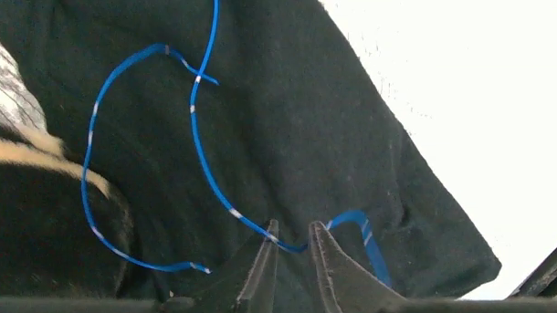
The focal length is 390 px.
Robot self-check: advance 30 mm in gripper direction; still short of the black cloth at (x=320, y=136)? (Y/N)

Y

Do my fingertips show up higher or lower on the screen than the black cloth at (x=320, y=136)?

In the image, the fingertips appear lower than the black cloth at (x=320, y=136).

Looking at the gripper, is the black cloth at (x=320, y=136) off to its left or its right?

I'm going with right.

